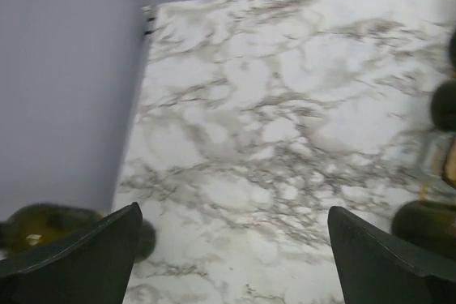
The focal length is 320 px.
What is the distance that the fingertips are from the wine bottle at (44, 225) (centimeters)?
26.8
